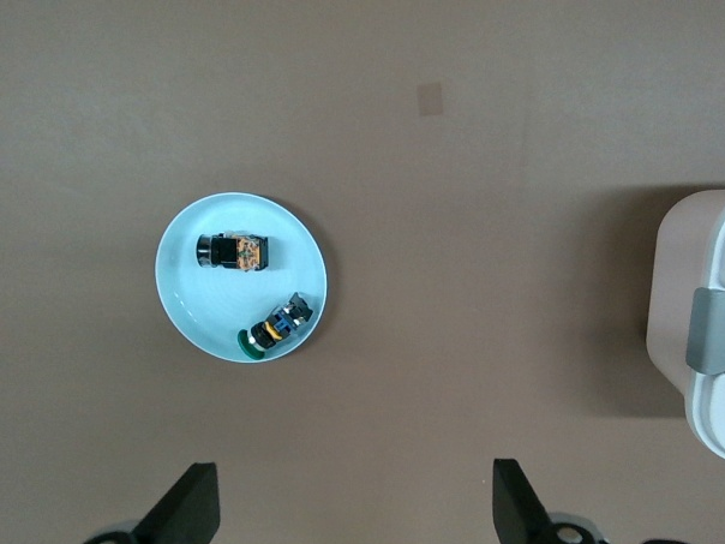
To reach the orange switch from the image centre, should the gripper move towards or away from the image's right edge?
Answer:
Away from
Which way should the camera pan to push the blue dish seen at (x=192, y=314) further from the centre of the view, right or left?
Answer:
Right
When packing items in order from the camera's right side to its left side, would the gripper be packed after the orange switch?
Answer:
No
